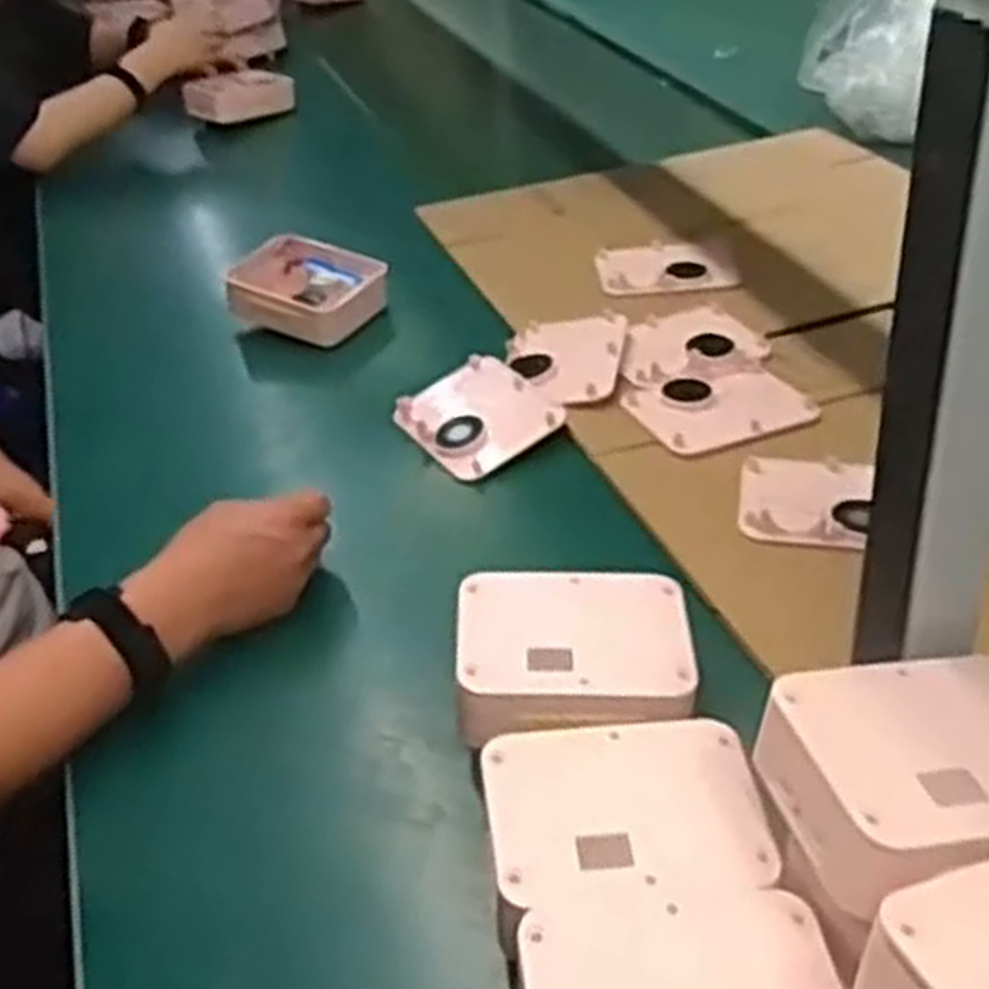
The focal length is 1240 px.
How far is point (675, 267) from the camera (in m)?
1.136
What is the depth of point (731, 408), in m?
0.926
